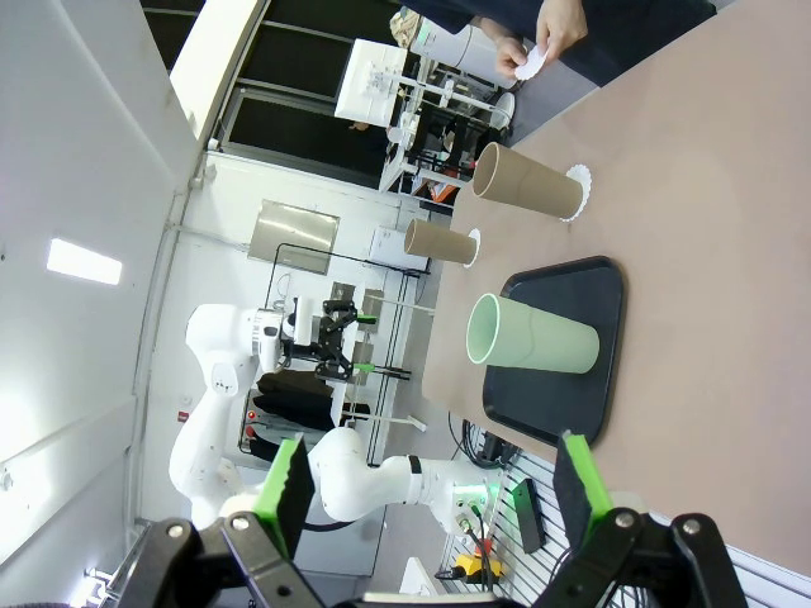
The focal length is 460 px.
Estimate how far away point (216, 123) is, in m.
4.26
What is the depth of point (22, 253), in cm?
163.7
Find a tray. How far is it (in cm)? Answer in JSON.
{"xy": [541, 404], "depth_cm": 66.4}
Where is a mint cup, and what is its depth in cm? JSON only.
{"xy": [511, 335], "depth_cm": 51.0}
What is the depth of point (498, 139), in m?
3.17
